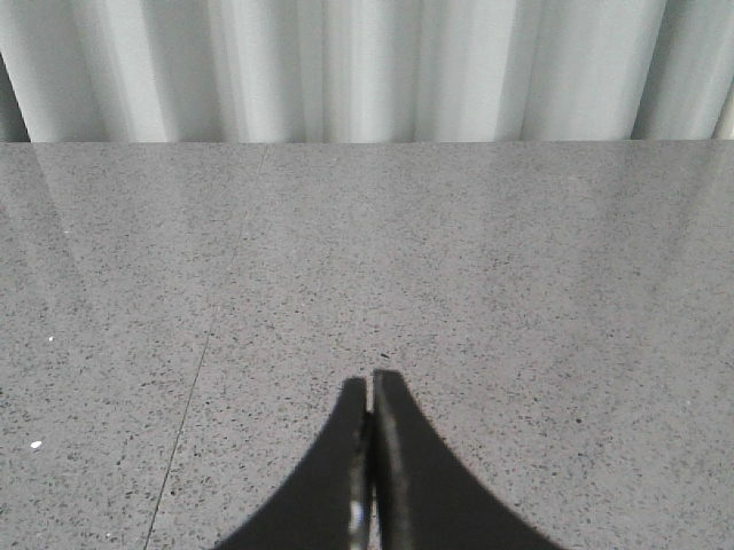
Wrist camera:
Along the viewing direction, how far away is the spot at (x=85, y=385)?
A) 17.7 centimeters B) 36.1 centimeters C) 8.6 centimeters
B
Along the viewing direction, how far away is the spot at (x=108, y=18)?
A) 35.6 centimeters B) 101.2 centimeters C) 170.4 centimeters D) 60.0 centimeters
D
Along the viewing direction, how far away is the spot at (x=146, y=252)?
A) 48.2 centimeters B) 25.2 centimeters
A
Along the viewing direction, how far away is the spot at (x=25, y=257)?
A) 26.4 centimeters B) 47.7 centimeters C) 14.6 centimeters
B
